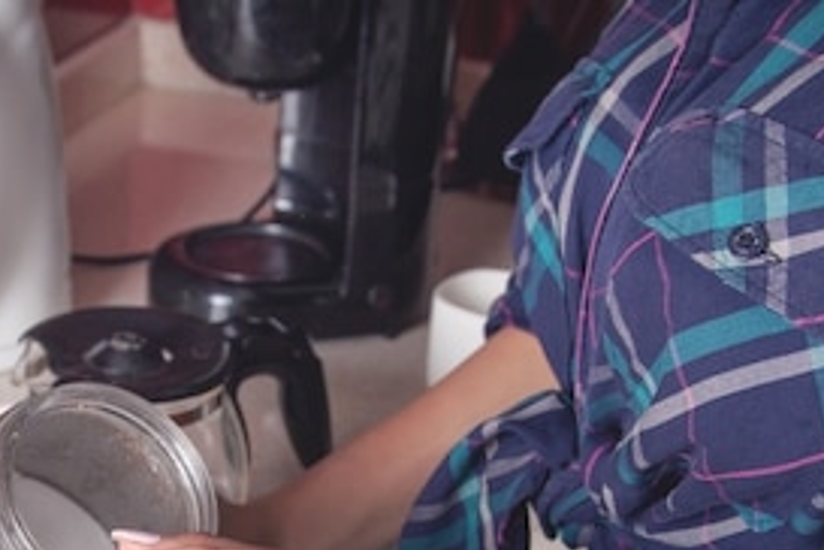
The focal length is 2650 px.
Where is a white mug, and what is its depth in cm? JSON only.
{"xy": [460, 318], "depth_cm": 130.6}
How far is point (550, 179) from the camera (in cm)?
106.9
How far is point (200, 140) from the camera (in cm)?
170.4
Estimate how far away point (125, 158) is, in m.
1.665
